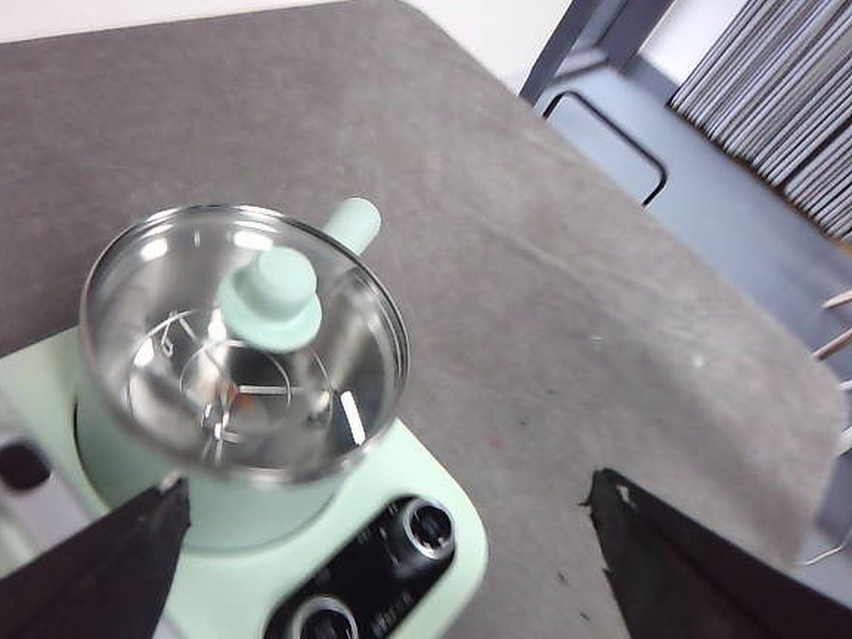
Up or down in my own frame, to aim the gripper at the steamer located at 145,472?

down

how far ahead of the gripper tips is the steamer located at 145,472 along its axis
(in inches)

approx. 5.7 in

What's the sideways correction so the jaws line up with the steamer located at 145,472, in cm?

10.6 cm to the left

